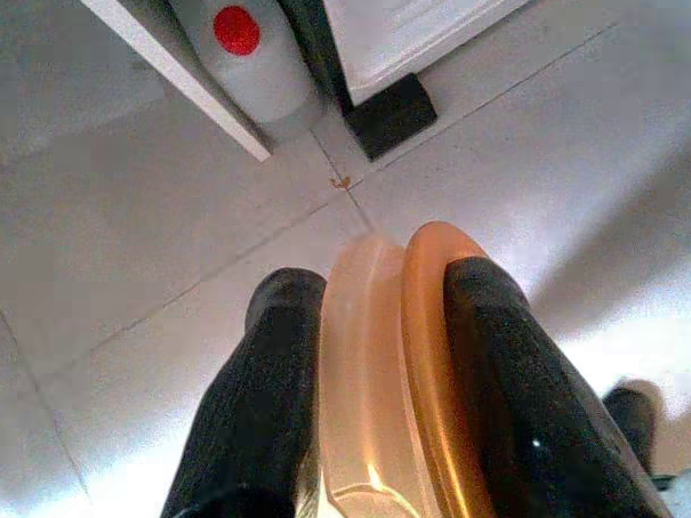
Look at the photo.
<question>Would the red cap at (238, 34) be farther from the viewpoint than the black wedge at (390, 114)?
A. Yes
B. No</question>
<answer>B.</answer>
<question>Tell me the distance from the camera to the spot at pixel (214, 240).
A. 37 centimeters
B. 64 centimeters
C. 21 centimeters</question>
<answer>B.</answer>
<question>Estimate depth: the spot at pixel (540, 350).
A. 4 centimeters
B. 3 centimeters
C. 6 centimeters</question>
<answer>C.</answer>
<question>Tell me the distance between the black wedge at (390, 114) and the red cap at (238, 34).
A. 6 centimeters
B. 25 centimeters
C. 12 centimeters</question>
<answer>B.</answer>
